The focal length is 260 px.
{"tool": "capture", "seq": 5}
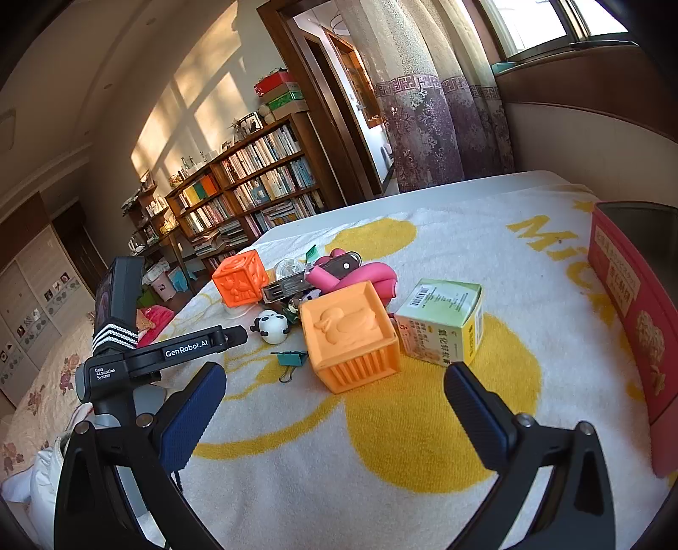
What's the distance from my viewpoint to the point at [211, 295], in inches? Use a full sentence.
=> In camera coordinates, the point at [211, 295] has a depth of 17.6 in.
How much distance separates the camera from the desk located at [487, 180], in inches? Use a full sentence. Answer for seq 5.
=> From where the picture was taken, the desk located at [487, 180] is about 17.3 in away.
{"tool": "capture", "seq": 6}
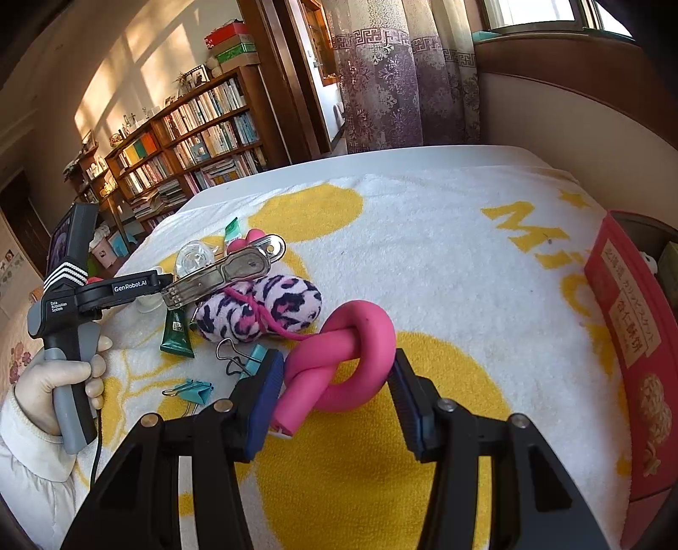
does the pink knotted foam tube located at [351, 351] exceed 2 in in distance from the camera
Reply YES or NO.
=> YES
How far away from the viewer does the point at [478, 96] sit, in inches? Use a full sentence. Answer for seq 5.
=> The range from the camera to the point at [478, 96] is 23.5 in.
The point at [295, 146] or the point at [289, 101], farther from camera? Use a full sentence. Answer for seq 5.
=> Given the point at [295, 146] and the point at [289, 101], the farther one from the lens is the point at [295, 146].
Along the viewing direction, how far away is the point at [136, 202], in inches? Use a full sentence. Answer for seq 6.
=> Relative to the camera, the point at [136, 202] sits at a depth of 70.0 in.
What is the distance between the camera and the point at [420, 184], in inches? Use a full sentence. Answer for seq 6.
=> The point at [420, 184] lies at roughly 11.8 in from the camera.
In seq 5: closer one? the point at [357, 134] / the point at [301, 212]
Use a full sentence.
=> Depth-wise, of the point at [357, 134] and the point at [301, 212], the nearer is the point at [301, 212].
